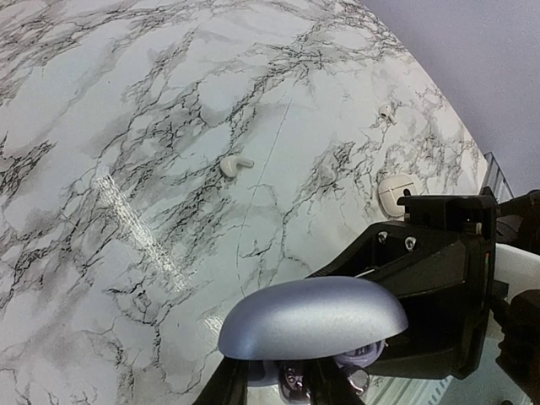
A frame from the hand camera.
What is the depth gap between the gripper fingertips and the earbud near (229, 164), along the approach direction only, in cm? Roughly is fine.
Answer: roughly 17 centimetres
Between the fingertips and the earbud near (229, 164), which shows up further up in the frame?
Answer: the earbud near (229, 164)
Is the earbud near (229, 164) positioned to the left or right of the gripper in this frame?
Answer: left
